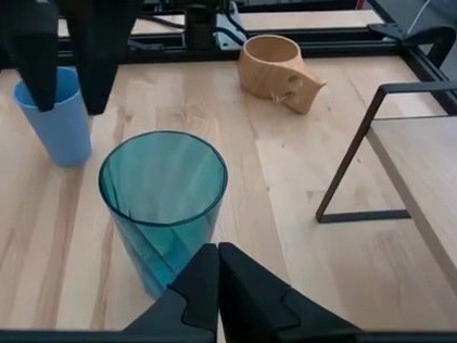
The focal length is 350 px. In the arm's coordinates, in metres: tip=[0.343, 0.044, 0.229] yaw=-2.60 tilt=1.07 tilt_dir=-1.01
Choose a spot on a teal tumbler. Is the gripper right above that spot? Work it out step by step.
Teal tumbler: pixel (162, 175)
Spot straight below the gripper: below the picture
Offset right in the picture ≈ -0.032 m
Offset up in the picture ≈ 0.147 m
Picture right, in the arm's axes = (cos(yaw), sin(yaw)) = (cos(-2.60), sin(-2.60)) = (-0.857, -0.516)
Picture up, in the arm's axes = (-sin(yaw), cos(yaw)) = (0.516, -0.857)
Move = offset right × picture right + offset up × picture up = -0.032 × (-0.857, -0.516) + 0.147 × (0.516, -0.857) = (0.103, -0.109) m
Target = tip + move = (0.343, 0.044) + (0.103, -0.109) = (0.446, -0.065) m
Length of the move = √(0.103² + (-0.109)²) = 0.150 m
Lined up (within 0.02 m)? 0.150 ≥ 0.02, so no
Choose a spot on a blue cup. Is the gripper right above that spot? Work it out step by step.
Blue cup: pixel (61, 124)
Spot straight below the gripper: below the picture
Offset right in the picture ≈ -0.156 m
Offset up in the picture ≈ 0.269 m
Picture right, in the arm's axes = (cos(yaw), sin(yaw)) = (cos(-2.60), sin(-2.60)) = (-0.857, -0.516)
Picture up, in the arm's axes = (-sin(yaw), cos(yaw)) = (0.516, -0.857)
Move = offset right × picture right + offset up × picture up = -0.156 × (-0.857, -0.516) + 0.269 × (0.516, -0.857) = (0.272, -0.150) m
Target = tip + move = (0.343, 0.044) + (0.272, -0.150) = (0.615, -0.106) m
Length of the move = √(0.272² + (-0.150)²) = 0.311 m
Lined up (within 0.02 m)? 0.311 ≥ 0.02, so no
